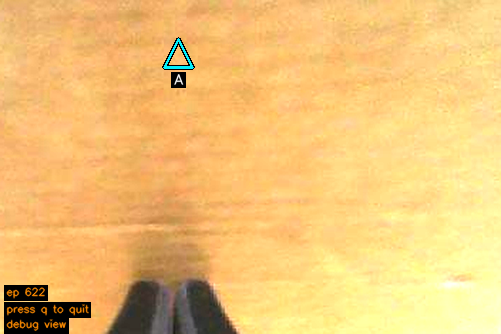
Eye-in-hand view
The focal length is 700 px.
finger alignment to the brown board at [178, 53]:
0.00 m right; 0.05 m up
